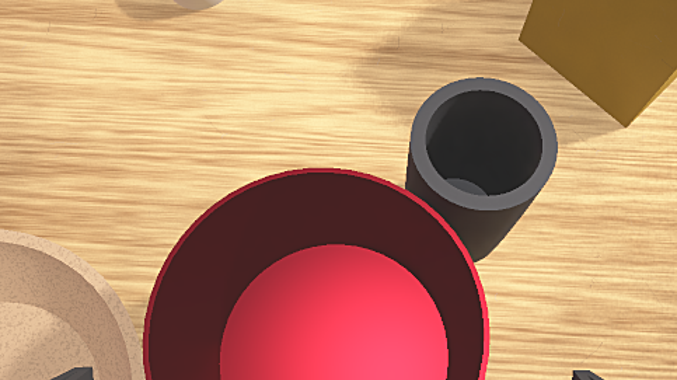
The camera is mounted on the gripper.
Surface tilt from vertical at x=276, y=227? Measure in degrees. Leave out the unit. 2
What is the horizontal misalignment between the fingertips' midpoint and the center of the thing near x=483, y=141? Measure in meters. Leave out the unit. 0.08
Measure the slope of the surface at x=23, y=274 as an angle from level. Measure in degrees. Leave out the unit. 45
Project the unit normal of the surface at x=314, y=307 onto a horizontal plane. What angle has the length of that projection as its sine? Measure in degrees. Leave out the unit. 0
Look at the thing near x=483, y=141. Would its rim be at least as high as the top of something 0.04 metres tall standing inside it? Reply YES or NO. YES.
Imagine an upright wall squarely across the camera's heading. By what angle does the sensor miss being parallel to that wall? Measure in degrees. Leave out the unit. 67
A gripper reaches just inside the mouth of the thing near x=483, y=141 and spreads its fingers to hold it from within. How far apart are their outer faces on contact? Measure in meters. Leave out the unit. 0.03
